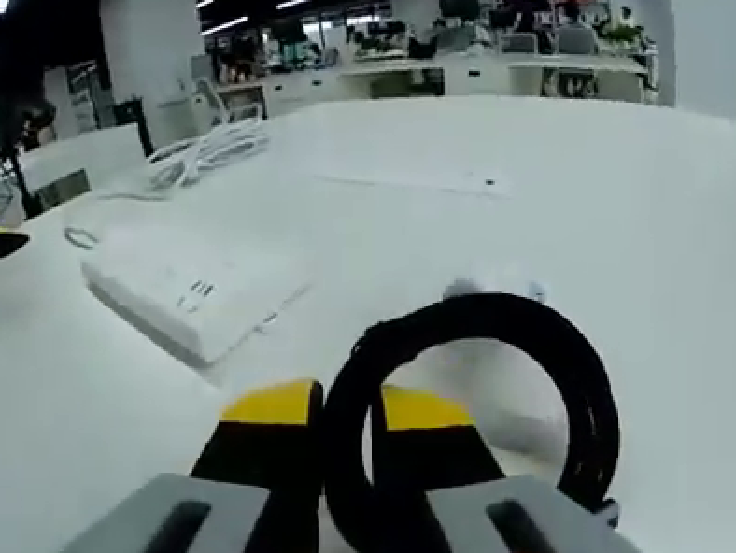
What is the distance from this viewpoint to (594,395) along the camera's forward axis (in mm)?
102

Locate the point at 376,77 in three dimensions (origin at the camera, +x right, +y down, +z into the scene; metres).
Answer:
(0.080, -1.569, 2.848)

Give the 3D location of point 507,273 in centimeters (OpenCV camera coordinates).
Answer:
(9.0, 0.0, 24.6)

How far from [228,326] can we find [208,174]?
43.7 cm

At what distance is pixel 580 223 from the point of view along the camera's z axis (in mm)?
285

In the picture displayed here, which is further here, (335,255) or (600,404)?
(335,255)

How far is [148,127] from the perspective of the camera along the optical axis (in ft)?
13.104

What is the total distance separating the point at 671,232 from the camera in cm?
24.7

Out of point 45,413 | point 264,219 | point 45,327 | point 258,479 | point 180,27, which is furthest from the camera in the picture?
point 180,27

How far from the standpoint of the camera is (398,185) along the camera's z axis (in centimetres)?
40.7

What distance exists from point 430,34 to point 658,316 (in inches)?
127.02

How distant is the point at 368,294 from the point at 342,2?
238.43 inches

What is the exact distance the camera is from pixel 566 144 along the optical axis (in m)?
0.460

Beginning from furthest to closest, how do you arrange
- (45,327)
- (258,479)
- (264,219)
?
1. (264,219)
2. (45,327)
3. (258,479)

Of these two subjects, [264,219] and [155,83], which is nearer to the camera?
[264,219]

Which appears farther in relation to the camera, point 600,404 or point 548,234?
point 548,234

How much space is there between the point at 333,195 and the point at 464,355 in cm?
26.5

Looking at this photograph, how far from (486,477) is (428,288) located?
179 millimetres

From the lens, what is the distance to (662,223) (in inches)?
10.24

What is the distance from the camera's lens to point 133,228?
1.090 ft

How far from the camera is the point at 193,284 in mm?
226

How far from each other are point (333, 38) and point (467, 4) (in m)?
1.961

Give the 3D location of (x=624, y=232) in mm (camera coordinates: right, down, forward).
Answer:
(202, -26, 261)
